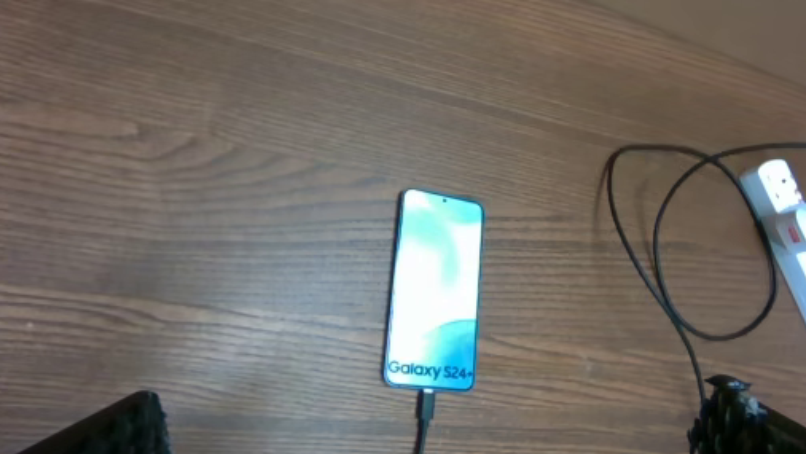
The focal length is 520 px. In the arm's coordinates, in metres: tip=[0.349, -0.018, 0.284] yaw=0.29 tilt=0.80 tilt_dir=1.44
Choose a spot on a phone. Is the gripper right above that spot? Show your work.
Phone: pixel (438, 246)
Spot straight below the gripper: (249, 383)
Gap right in the image ~ 0.139 m
Gap up in the image ~ 0.110 m
Image right, in the arm's axes = (cos(yaw), sin(yaw)) = (cos(0.29), sin(0.29)) = (0.958, 0.286)
Image up, in the arm's axes = (-sin(yaw), cos(yaw)) = (-0.286, 0.958)
Move = gap right * image right + gap up * image up = 0.139 * (0.958, 0.286) + 0.110 * (-0.286, 0.958) = (0.102, 0.145) m
New position = tip + move = (0.349, -0.018) + (0.102, 0.145) = (0.451, 0.127) m
Length of the move = sqrt(0.102**2 + 0.145**2) = 0.177 m
Lined up (within 0.02 m)? 0.177 >= 0.02, so no
